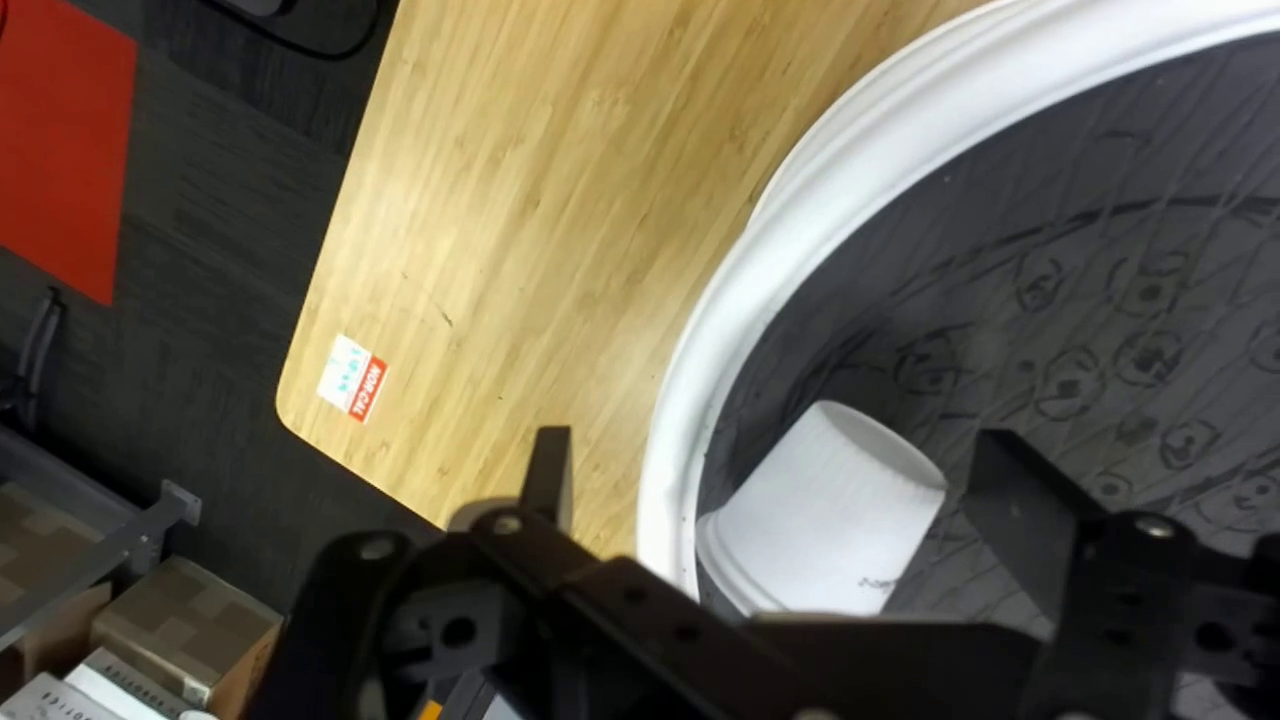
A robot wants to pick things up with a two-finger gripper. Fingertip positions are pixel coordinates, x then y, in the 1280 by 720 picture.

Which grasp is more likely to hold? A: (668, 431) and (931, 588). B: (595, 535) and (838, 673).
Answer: A

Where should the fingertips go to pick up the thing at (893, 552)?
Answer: [[676, 517], [979, 471]]

